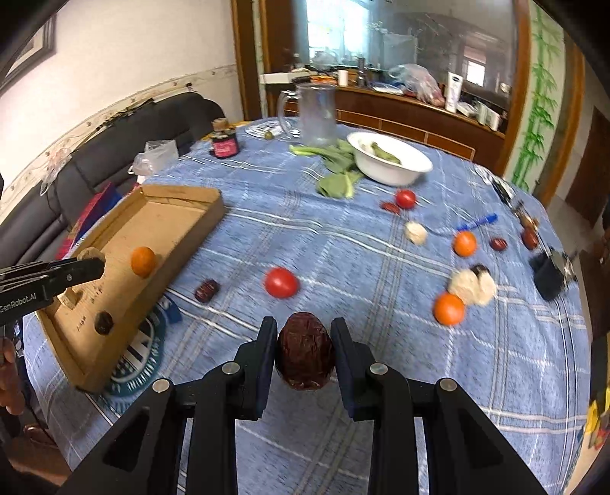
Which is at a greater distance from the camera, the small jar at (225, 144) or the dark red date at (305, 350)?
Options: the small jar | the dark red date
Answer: the small jar
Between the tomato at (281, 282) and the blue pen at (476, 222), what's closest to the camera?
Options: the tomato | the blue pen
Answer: the tomato
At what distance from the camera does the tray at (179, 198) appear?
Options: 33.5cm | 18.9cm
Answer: 33.5cm
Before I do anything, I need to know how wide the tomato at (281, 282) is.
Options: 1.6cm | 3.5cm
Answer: 3.5cm
